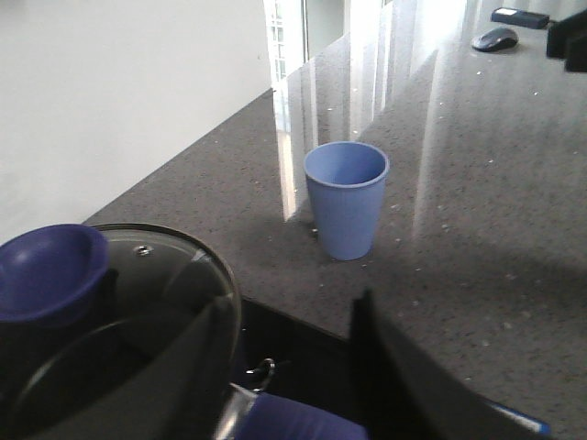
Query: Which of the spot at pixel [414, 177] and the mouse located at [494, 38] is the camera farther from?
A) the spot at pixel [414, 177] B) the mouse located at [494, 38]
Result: B
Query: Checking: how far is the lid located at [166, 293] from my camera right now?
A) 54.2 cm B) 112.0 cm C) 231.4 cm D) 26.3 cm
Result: D
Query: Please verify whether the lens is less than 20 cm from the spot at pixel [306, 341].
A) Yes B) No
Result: B
